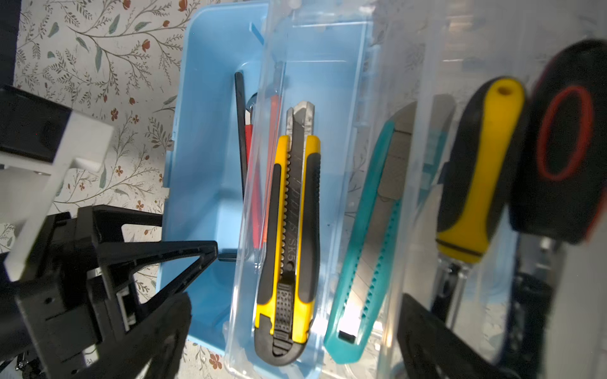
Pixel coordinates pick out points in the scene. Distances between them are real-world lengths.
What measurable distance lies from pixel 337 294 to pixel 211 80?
21.6 cm

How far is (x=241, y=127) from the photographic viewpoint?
247mm

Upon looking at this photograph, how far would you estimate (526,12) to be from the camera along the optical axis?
0.17 m

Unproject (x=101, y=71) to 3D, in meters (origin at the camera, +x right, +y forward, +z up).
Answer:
(-0.291, 0.324, 0.162)

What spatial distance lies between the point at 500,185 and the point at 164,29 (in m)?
0.38

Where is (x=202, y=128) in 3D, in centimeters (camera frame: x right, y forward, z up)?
(-9.1, 21.5, 5.3)

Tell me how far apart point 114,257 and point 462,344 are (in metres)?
0.17

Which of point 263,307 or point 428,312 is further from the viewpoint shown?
point 263,307

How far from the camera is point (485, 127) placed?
7.8 centimetres

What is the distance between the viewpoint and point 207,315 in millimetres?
211

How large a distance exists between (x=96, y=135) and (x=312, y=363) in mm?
201

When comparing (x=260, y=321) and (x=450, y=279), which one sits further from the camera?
(x=260, y=321)

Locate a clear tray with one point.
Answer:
(331, 131)

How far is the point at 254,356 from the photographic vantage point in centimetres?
16.6

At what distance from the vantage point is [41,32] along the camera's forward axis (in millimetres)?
373

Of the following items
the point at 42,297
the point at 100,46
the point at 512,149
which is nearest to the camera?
the point at 512,149

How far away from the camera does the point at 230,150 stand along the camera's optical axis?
254 millimetres

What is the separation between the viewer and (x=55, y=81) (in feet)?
1.18
